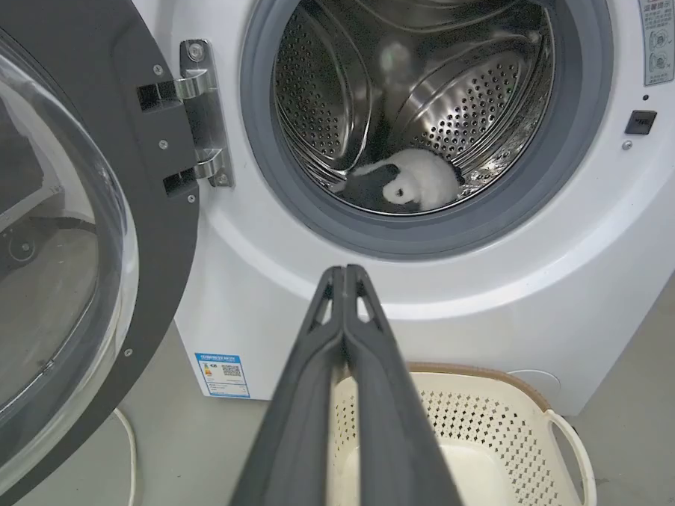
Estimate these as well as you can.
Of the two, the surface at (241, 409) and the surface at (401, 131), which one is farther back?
the surface at (241, 409)
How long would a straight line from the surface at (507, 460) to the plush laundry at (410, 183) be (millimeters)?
422mm
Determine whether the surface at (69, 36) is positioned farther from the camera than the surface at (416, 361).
no
